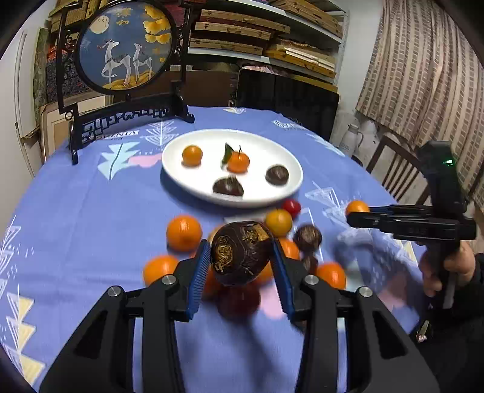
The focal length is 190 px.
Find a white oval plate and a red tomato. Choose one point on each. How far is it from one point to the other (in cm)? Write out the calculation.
White oval plate: pixel (272, 145), depth: about 41.2 cm
Red tomato: pixel (291, 206), depth: about 26.8 cm
Gap in the image plane: about 13.4 cm
Depth gap = 41.2 - 26.8 = 14.4 cm
Total distance = sqrt(gap in the image plane^2 + depth gap^2) = sqrt(13.4^2 + 14.4^2) = 19.7 cm
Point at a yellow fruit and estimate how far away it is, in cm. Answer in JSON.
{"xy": [279, 222], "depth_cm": 23.1}
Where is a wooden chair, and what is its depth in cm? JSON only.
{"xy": [393, 169], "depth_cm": 65.3}
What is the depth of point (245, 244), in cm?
12.1
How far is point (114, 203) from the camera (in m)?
0.24
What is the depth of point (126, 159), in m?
0.34
